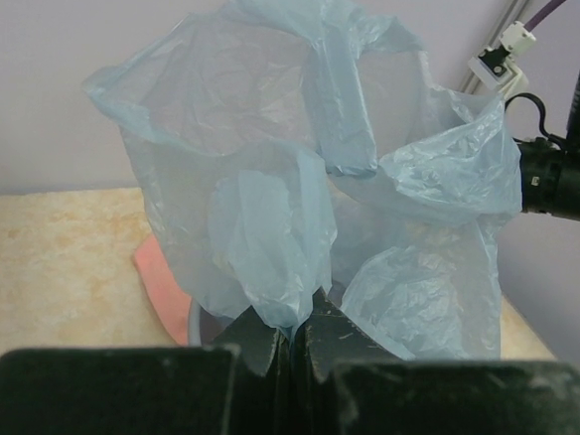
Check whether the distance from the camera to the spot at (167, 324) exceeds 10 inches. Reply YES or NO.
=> YES.
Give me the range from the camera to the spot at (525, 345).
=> Roughly 30.6 inches.
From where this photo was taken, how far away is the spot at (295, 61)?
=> Roughly 6.7 inches.
